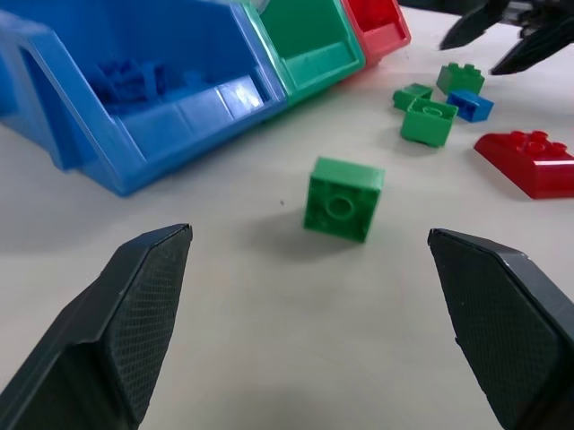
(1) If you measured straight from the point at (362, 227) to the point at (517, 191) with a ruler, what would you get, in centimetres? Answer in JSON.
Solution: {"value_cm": 12.1}
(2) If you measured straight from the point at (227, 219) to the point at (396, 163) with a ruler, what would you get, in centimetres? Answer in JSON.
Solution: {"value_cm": 12.3}
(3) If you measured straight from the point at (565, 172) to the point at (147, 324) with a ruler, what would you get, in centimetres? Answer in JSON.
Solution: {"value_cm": 24.5}
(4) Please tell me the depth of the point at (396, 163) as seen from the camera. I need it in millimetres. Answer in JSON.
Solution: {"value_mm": 234}
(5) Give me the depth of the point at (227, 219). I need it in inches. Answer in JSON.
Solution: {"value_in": 7.0}
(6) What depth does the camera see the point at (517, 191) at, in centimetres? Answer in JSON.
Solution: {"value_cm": 21.8}
